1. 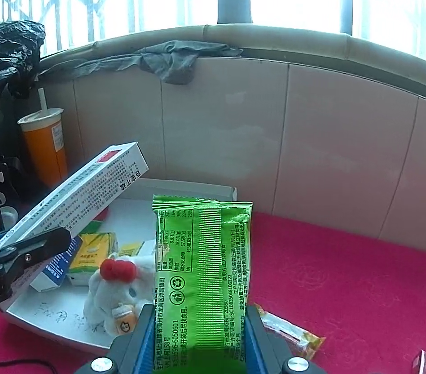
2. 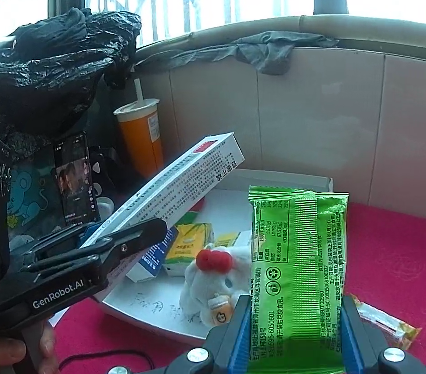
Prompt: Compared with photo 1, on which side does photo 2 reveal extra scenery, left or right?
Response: Left

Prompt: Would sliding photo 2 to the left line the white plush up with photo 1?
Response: Yes

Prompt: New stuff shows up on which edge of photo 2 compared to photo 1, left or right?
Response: Left

